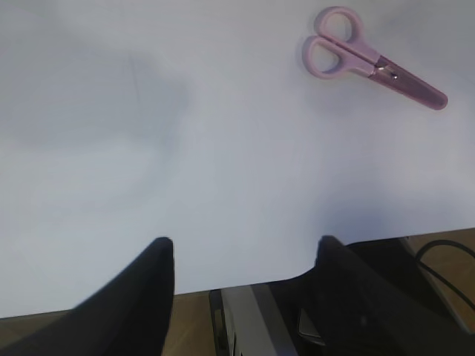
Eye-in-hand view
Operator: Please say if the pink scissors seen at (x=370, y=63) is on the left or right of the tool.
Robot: right
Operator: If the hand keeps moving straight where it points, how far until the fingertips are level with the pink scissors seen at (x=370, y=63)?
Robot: 19.4 centimetres
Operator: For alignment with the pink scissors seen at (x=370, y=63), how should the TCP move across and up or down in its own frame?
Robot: 9.8 centimetres right / 4.8 centimetres up
